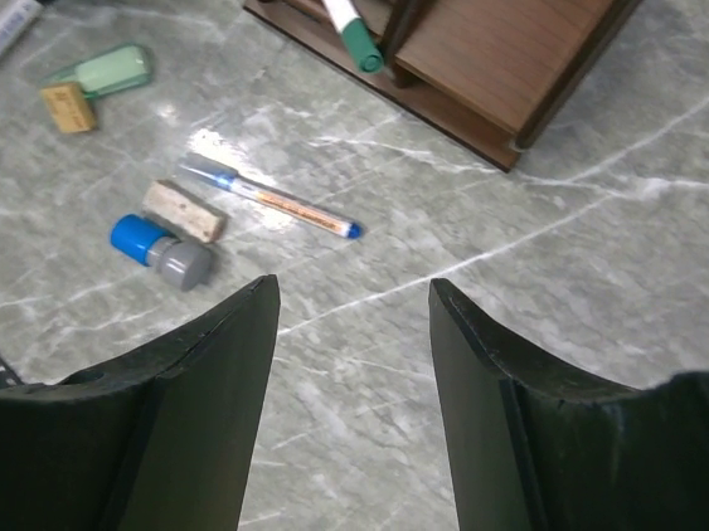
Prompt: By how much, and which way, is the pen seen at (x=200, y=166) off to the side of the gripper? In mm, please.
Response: 112 mm to the left

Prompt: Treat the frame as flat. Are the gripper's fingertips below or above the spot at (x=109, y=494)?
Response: above

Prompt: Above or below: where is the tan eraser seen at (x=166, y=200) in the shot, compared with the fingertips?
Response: above

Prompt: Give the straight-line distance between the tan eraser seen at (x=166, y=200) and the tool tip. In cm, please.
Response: 23.6 cm

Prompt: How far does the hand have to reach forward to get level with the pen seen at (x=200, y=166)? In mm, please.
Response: 168 mm

